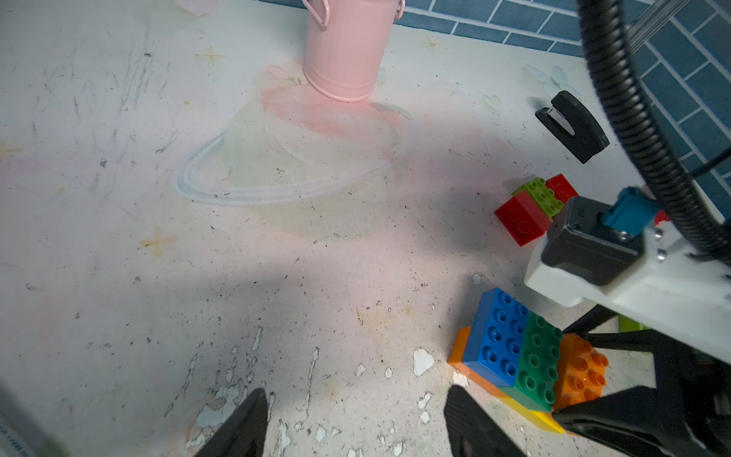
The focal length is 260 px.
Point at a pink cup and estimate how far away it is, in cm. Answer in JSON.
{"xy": [348, 27], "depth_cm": 24.7}
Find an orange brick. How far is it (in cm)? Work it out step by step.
Position in the image: (582, 364)
Opposite edges: (558, 371), (604, 377)
Size in the image = sqrt((604 - 558)**2 + (377 - 371)**2) = 46 px
Physical size ~ 3.4 cm
Distance from the camera = focal length * physical size / size in the image = 260 * 3.4 / 46 = 19.2 cm
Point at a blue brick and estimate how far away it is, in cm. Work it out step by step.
Position in the image: (491, 357)
Opposite edges: (485, 379), (509, 295)
Size in the image = sqrt((509 - 485)**2 + (379 - 295)**2) = 87 px
Physical size ~ 6.4 cm
Distance from the camera = focal length * physical size / size in the image = 260 * 6.4 / 87 = 19.1 cm
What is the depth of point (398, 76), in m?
0.360
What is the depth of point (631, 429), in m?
0.139
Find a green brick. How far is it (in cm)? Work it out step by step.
Position in the image: (531, 391)
Opposite edges: (522, 404), (554, 327)
Size in the image = sqrt((554 - 522)**2 + (404 - 327)**2) = 83 px
Physical size ~ 6.3 cm
Distance from the camera = focal length * physical size / size in the image = 260 * 6.3 / 83 = 19.7 cm
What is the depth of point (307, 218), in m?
0.242
